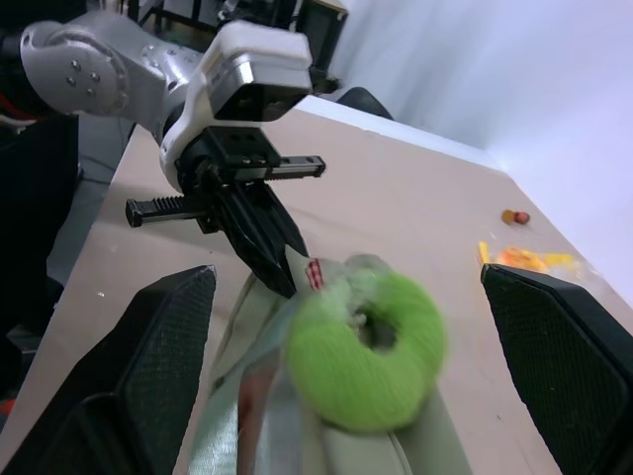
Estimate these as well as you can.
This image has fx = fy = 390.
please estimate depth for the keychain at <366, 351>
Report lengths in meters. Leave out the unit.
0.145
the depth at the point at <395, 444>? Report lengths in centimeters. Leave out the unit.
13.9
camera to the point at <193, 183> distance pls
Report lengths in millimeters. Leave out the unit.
227
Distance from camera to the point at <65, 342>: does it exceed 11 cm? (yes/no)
yes
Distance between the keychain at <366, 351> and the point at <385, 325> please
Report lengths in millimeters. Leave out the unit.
22
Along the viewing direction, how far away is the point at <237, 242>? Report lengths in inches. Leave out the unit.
8.3
